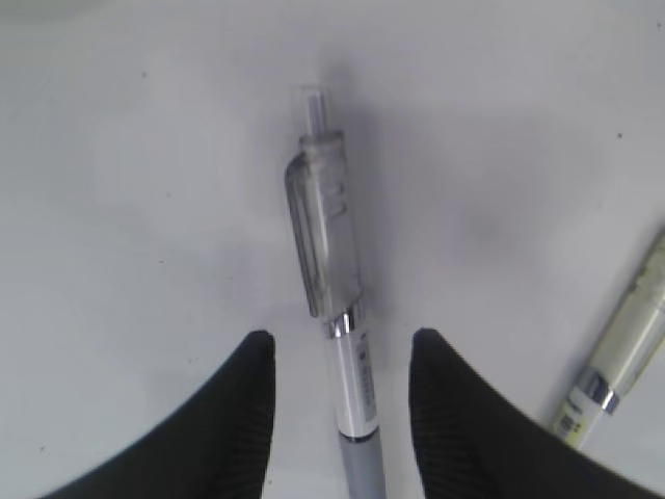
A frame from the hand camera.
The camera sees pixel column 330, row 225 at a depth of 12.4 cm.
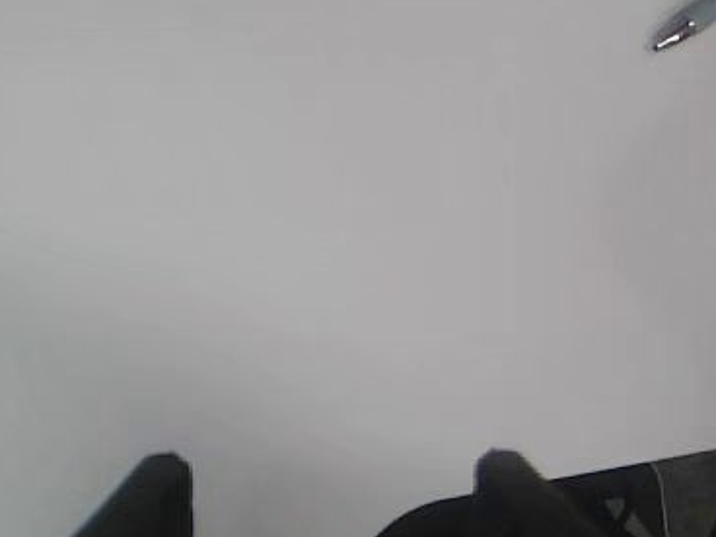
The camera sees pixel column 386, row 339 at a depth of 37.5 cm.
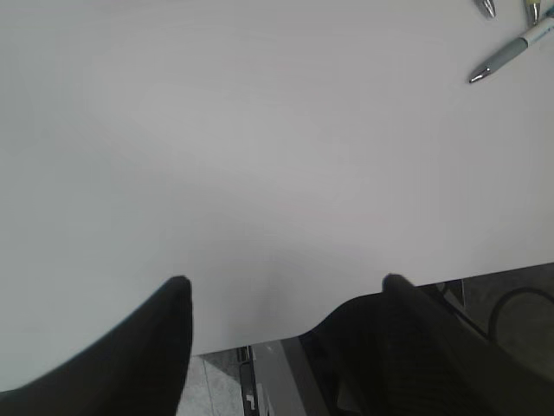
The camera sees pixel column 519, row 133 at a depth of 36.9 cm.
